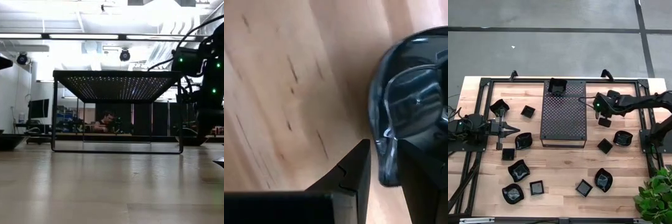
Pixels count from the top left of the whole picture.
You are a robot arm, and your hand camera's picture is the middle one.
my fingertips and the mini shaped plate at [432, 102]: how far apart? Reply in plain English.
The mini shaped plate at [432, 102] is located 4.7cm from the end effector's fingertips.
